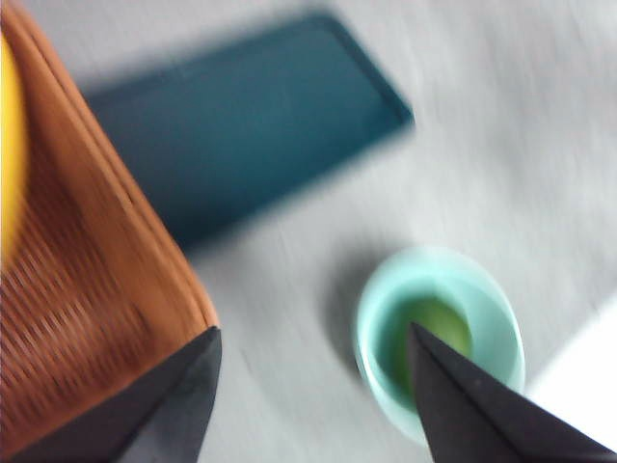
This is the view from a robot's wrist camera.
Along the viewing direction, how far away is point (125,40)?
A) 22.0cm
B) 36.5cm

B)

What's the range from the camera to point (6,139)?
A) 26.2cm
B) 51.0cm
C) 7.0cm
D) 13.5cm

A)

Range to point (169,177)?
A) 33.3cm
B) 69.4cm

A)

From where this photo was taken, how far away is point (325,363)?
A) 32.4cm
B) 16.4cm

A)

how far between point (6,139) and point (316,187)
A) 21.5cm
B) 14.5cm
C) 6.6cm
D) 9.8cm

A)

